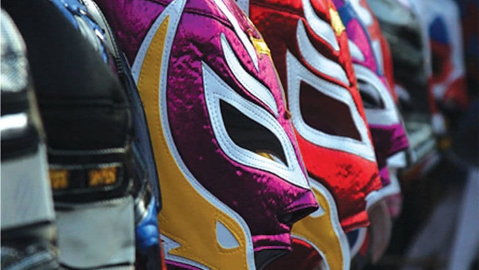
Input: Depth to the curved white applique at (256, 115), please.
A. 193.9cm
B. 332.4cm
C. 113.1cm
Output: C. 113.1cm
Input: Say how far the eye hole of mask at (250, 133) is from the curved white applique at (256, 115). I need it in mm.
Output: 12mm.
